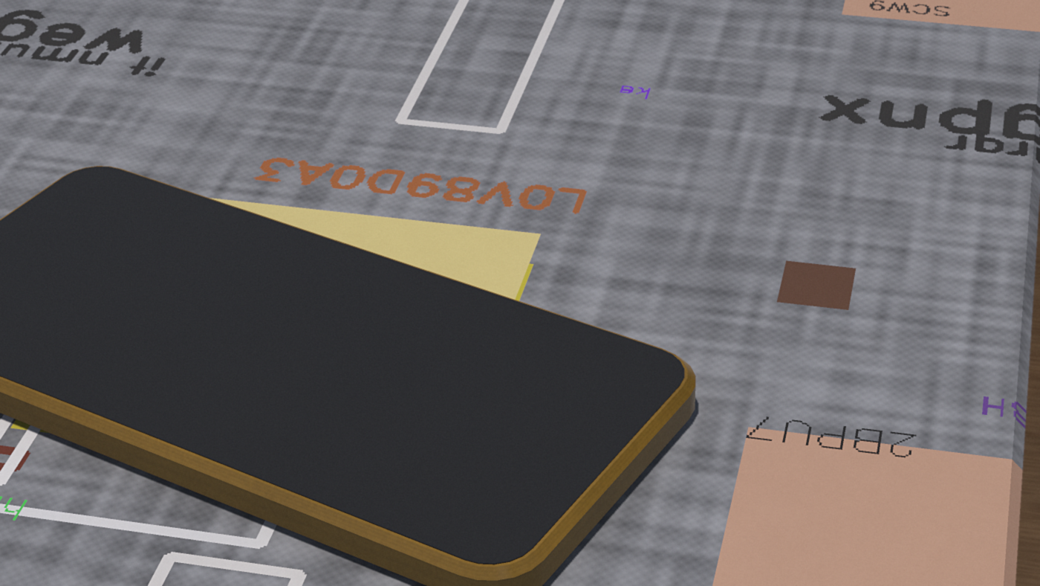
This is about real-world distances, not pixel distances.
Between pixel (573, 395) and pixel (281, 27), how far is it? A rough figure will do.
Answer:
17 cm
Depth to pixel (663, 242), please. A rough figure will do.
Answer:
45 cm
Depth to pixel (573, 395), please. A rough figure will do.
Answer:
39 cm
